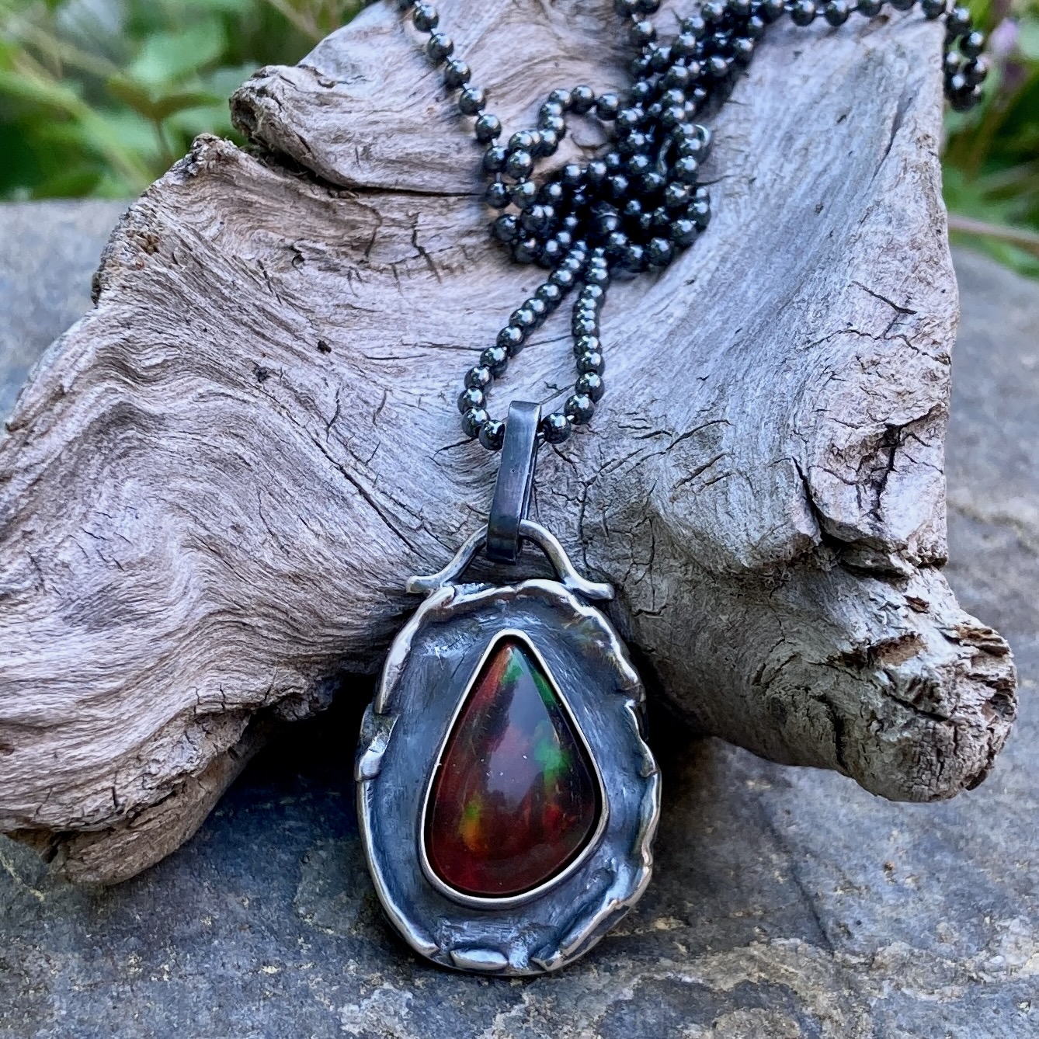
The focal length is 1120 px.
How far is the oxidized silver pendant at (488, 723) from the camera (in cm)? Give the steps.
Endpoints: (509, 406), (610, 928)
Real span ~ 4.9 cm
Span in pixels = sqrt((610 - 509)**2 + (928 - 406)**2) = 532 px
Distance = focal length * real span / span in pixels = 1120 * 4.9 / 532 = 10.3 cm
